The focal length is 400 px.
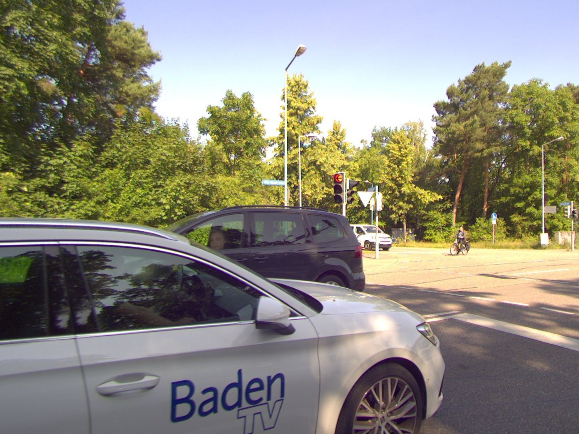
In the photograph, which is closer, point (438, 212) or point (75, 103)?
point (75, 103)

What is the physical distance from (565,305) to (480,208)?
3776 cm

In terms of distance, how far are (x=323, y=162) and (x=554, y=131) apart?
2196 centimetres

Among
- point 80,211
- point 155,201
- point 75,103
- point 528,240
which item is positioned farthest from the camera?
point 528,240

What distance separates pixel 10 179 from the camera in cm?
1535

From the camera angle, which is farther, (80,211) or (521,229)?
(521,229)

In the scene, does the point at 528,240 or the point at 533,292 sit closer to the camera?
the point at 533,292

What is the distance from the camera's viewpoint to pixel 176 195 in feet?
54.3

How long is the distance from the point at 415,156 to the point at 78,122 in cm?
3672

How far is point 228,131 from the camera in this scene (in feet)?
104

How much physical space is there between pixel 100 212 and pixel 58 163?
226 centimetres

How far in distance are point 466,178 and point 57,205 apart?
142 ft

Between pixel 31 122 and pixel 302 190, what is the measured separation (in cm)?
1680

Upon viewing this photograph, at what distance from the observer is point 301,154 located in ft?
102

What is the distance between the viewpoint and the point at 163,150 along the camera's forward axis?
16.3 metres

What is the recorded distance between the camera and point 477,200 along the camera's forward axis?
4374cm

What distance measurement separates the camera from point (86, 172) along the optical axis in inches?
720

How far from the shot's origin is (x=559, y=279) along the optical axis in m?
10.1

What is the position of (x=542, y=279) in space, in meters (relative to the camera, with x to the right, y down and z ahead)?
(6.66, 1.58, 10.22)

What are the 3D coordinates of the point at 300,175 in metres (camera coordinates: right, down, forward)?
(0.88, -3.04, 30.81)

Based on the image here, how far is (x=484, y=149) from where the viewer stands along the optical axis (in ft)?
123

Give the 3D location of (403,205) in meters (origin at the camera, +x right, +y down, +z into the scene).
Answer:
(11.02, -1.03, 38.28)

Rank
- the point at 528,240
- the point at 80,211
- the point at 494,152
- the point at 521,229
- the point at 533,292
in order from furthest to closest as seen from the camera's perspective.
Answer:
the point at 494,152, the point at 521,229, the point at 528,240, the point at 80,211, the point at 533,292
